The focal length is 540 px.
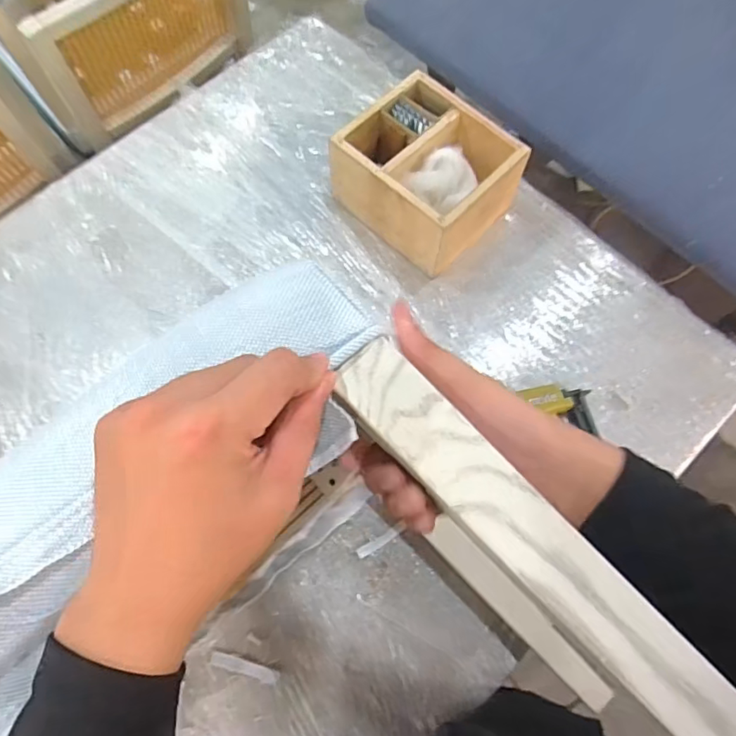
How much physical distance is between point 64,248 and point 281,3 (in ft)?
5.92

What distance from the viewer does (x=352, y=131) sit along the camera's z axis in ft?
2.56

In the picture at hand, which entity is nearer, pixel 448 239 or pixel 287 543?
pixel 287 543

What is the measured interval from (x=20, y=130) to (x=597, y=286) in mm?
1100

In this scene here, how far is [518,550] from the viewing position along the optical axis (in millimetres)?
262

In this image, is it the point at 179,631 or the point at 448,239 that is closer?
the point at 179,631

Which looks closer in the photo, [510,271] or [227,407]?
[227,407]

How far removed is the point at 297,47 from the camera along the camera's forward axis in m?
1.01

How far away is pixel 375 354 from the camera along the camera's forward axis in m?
0.30

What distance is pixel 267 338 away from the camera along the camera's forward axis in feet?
0.98

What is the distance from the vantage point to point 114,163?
91.7cm

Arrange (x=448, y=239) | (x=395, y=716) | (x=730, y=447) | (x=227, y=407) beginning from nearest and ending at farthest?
(x=227, y=407) → (x=395, y=716) → (x=448, y=239) → (x=730, y=447)

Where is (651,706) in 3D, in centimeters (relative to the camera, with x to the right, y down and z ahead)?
(12.6, 15.0, 24.0)

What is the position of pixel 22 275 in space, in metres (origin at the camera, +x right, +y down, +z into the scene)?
(-0.537, -0.144, 0.844)

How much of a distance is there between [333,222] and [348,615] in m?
0.57

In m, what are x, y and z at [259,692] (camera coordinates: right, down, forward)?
(-0.129, 0.386, 0.645)

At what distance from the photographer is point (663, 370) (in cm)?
78.1

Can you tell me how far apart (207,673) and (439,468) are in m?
0.54

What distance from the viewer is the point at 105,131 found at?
111.9 cm

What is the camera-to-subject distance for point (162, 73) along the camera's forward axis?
116.7 cm

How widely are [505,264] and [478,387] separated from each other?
0.59m

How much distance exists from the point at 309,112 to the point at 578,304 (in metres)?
0.56

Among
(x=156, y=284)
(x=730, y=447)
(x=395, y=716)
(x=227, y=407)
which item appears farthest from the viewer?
(x=730, y=447)
